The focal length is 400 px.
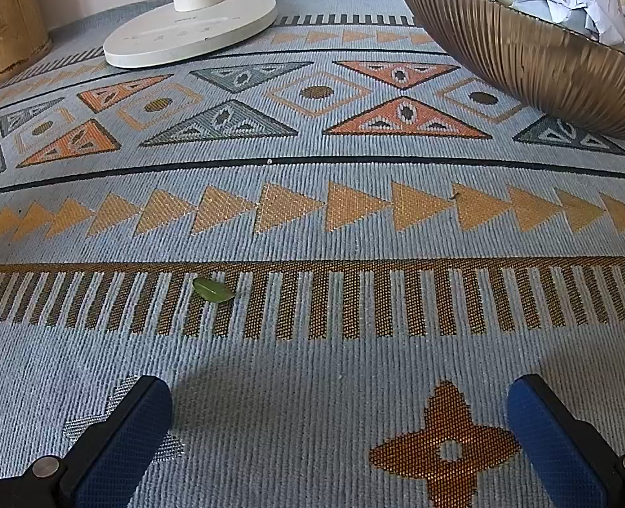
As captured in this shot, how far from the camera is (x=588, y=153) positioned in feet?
0.592

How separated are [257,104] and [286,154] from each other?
5.3 cm

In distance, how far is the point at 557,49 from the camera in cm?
12.7

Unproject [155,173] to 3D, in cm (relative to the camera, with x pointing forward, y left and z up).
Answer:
(18.3, 7.7, 4.0)

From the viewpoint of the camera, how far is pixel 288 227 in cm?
15.4

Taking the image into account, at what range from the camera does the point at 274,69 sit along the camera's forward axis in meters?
0.245

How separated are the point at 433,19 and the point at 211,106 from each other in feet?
0.441

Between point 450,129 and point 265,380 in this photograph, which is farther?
point 450,129

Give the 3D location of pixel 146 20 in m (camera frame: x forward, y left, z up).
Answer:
(0.310, 0.161, 0.222)

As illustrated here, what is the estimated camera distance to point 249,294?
5.36 inches

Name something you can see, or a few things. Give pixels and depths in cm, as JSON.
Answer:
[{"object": "small green leaf", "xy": [211, 289], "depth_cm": 13.8}, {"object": "ribbed bronze bowl", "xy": [560, 80], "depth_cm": 14.1}]

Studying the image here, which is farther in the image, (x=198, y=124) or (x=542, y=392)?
(x=198, y=124)

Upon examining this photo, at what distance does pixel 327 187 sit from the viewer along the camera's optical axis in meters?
0.168

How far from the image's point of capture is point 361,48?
261 mm

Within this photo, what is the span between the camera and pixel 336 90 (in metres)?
0.221

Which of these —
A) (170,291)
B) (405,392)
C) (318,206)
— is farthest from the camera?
(318,206)

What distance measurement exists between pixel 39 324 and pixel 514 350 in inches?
7.00

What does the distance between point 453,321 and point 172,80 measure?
0.788 feet
